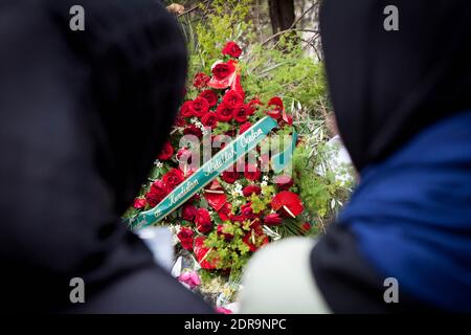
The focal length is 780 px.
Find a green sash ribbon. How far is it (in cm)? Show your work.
Position in the image: (214, 171)
Endpoints: (132, 225), (276, 125)
Size in pixels = √((276 - 132)² + (225 - 125)²) = 175 px
Actual size ≈ 60.0 cm
Depth = focal length × actual size / size in pixels = 780 × 60.0 / 175 = 267.4 cm
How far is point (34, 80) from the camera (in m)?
1.788
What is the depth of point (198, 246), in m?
2.689
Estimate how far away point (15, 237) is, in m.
1.776
